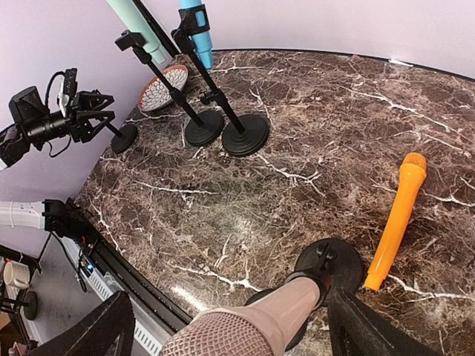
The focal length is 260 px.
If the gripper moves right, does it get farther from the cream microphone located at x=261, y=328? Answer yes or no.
no

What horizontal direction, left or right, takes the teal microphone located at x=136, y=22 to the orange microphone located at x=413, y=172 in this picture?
right

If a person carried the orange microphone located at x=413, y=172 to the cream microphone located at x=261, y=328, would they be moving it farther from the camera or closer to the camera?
closer

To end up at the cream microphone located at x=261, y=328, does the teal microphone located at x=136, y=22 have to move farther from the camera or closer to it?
closer

